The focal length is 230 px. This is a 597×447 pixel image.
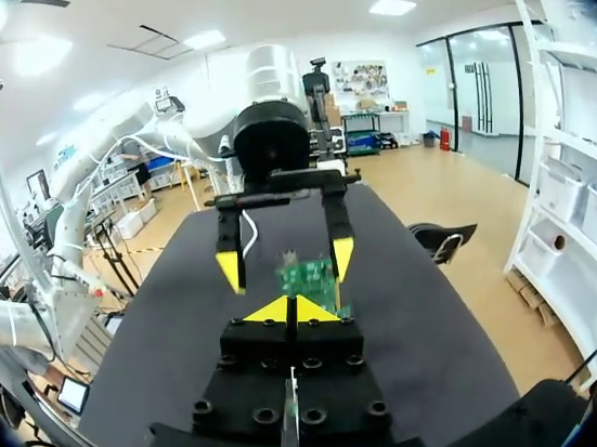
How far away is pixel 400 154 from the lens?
3405 millimetres

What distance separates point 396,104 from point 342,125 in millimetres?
1226

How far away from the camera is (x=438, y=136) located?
11.613 ft

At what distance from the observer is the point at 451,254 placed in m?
0.853

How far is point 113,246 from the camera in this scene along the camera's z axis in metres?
1.236

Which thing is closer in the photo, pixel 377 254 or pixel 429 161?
pixel 377 254

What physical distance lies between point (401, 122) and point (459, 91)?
1.357 m

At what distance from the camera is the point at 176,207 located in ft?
10.156

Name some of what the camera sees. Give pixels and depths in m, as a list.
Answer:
- cards [312,279]: 0.262 m

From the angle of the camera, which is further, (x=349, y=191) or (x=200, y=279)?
(x=349, y=191)

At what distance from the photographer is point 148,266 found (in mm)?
1884

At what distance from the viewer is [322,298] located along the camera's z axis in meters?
0.281

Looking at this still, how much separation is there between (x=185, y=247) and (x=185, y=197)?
10.481 ft

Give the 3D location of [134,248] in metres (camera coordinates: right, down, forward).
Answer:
(-1.983, 0.320, 2.252)

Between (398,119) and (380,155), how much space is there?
3.203ft

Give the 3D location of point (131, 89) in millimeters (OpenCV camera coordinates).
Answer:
(-3165, -2493, 2880)

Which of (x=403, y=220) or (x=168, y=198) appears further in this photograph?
(x=168, y=198)

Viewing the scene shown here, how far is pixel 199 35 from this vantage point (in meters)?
2.371
